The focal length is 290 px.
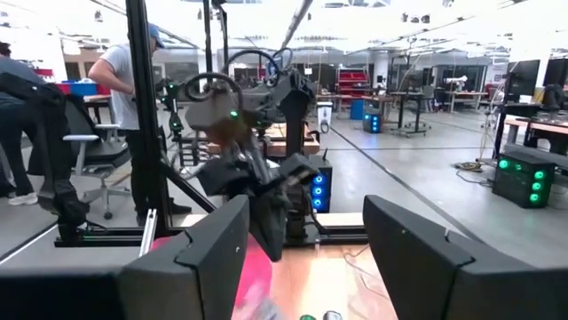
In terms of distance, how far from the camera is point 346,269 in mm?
670

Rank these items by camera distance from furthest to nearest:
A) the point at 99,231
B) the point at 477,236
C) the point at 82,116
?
the point at 82,116, the point at 477,236, the point at 99,231

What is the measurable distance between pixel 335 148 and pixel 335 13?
7.971 feet

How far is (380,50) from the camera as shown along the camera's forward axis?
18.827 feet

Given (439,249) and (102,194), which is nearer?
(439,249)

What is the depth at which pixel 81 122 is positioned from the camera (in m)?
2.626

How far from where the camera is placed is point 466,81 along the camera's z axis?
19.469ft

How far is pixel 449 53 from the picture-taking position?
5.792 meters

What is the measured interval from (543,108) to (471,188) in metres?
1.106

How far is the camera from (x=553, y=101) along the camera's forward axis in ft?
9.936

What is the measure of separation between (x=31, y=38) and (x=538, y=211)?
7.009 meters

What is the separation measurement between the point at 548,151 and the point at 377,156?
2.088 m

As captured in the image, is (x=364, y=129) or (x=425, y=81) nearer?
(x=425, y=81)

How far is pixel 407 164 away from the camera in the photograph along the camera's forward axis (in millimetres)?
4231

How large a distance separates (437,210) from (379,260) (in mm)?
3193

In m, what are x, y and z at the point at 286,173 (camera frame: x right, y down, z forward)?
(0.005, 0.021, 0.378)

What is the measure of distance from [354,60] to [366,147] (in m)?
1.878

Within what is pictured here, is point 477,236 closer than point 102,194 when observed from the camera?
Yes

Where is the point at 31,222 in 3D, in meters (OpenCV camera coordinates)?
(-2.313, 0.599, 2.628)

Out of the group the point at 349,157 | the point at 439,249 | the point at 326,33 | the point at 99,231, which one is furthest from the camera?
the point at 326,33

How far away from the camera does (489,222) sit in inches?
102.59

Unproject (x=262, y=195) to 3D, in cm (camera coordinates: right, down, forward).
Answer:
(-2.7, 4.8, 37.4)

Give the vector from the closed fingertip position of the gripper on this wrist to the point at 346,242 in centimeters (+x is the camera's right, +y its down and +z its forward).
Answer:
(16.1, 20.9, 66.6)

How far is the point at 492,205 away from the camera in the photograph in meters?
2.949

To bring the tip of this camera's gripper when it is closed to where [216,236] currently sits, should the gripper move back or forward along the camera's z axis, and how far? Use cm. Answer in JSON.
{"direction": "back", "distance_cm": 4.0}

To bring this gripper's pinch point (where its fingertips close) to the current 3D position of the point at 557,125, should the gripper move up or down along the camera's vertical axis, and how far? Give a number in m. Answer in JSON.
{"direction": "up", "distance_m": 0.320}

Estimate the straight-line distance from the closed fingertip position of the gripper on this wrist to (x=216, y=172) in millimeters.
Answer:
266
